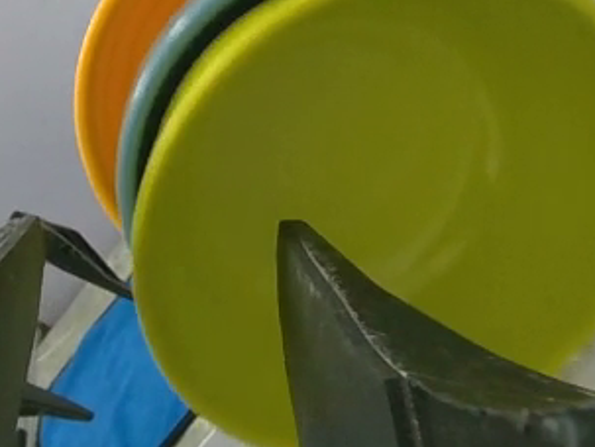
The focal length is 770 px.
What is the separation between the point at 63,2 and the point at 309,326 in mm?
873

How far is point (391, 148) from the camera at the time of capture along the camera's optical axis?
0.198 m

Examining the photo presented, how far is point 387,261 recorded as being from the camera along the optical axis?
0.689 feet

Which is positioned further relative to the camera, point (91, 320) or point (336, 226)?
point (91, 320)

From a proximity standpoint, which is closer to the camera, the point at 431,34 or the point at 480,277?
the point at 431,34

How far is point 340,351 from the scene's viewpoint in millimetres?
93

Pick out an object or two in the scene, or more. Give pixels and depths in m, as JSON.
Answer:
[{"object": "yellow bowl", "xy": [425, 163], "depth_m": 0.202}]

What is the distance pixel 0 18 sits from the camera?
881 millimetres

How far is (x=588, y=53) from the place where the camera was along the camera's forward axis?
0.173 meters

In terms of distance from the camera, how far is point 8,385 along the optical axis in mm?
121

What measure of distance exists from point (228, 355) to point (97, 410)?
67.8 centimetres

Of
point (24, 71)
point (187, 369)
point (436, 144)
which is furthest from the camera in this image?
point (24, 71)

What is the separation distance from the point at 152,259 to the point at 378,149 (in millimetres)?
67

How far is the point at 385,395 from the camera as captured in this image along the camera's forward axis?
74 millimetres

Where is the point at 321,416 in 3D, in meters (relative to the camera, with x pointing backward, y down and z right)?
(-0.108, 0.026, 0.003)

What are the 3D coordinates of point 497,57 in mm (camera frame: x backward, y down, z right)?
(-181, -38, 45)

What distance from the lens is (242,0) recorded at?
0.166 meters

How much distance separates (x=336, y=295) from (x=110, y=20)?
14.6cm
